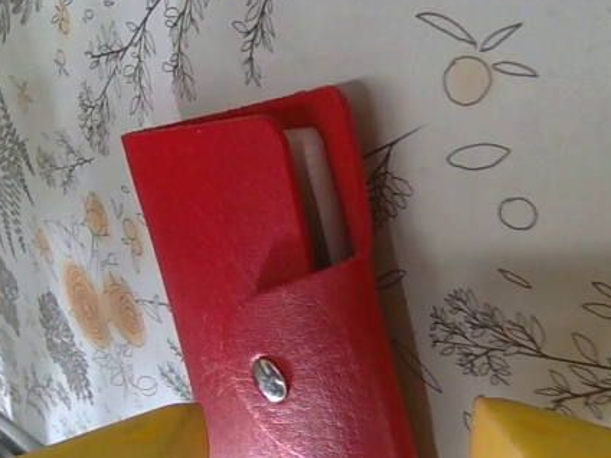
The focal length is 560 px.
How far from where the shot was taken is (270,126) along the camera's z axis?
0.334 feet

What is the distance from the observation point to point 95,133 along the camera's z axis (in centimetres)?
19.3

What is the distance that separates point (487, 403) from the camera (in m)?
0.086

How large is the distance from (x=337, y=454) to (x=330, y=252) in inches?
1.61

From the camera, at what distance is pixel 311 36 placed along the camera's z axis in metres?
0.109

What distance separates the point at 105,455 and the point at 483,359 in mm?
65

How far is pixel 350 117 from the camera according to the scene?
0.099 meters

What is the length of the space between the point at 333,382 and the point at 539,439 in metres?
0.042

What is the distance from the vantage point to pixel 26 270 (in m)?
0.307

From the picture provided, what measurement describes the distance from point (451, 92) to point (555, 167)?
21mm

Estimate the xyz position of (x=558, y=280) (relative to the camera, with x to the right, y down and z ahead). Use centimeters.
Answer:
(4.0, 0.8, 8.7)

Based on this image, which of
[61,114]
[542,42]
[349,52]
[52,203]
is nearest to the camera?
[542,42]

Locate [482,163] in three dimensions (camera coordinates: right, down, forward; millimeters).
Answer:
(29, -11, 90)

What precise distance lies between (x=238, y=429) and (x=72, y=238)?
0.134 meters

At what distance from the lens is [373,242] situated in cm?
11.3

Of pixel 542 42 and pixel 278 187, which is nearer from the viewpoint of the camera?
pixel 542 42

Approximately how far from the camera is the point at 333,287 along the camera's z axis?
101 mm

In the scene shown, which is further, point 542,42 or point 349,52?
point 349,52

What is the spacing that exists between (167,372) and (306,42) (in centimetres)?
14.2

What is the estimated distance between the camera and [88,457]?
74 mm

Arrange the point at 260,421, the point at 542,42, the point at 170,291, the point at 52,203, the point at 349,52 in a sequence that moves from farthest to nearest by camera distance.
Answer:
1. the point at 52,203
2. the point at 170,291
3. the point at 260,421
4. the point at 349,52
5. the point at 542,42

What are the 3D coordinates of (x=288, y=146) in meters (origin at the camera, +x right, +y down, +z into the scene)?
(-0.003, -0.015, 0.101)
